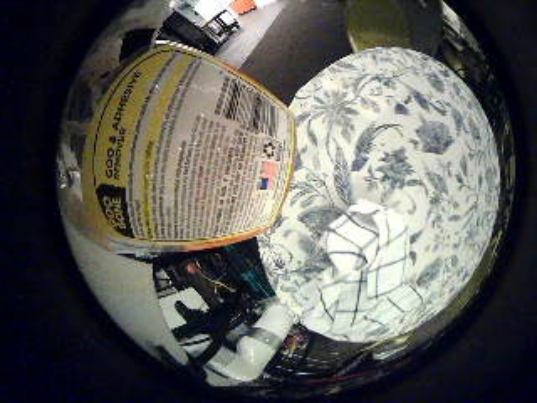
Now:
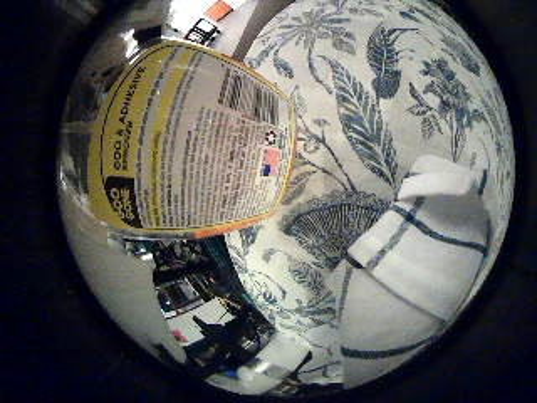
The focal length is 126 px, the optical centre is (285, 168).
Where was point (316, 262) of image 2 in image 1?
[312, 236]
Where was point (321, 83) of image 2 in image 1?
[329, 155]
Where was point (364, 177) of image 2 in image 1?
[339, 202]
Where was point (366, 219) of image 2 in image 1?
[335, 217]
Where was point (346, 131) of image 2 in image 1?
[334, 182]
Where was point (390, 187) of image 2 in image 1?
[347, 207]
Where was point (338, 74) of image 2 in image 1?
[338, 153]
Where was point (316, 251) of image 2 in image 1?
[313, 230]
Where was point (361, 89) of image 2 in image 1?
[346, 164]
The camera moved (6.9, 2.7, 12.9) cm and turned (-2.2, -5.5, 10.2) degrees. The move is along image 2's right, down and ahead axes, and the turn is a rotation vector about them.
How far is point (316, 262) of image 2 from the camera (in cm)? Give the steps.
Same point in image 1: (312, 236)
Lens distortion: too large to triangulate
Depth ~ 9.6 cm
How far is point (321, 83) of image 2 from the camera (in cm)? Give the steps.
Same point in image 1: (329, 155)
Lens distortion: too large to triangulate
Depth ~ 9.9 cm
